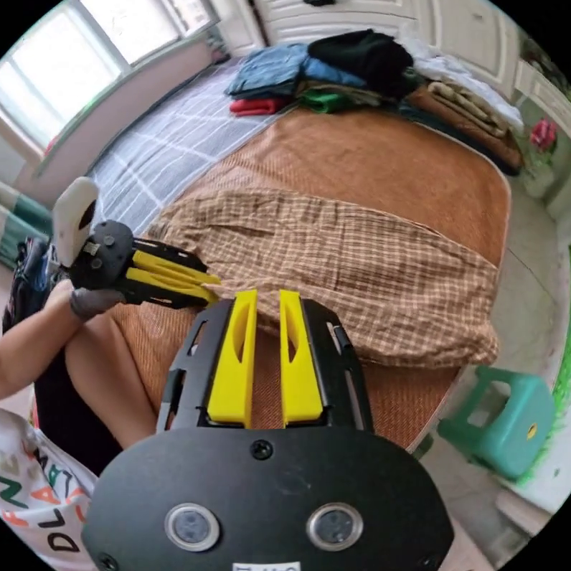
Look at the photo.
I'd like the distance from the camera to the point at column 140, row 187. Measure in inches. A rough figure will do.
Looks like 24in.
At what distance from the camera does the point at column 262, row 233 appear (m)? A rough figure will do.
Depth: 0.37m.
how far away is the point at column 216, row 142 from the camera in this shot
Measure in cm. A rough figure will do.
Estimated at 60cm.
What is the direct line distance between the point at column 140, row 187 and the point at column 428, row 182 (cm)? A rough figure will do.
Looks like 93cm.
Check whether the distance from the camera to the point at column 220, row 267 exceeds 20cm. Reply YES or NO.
YES
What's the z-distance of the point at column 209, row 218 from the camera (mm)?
The point at column 209, row 218 sits about 386mm away.
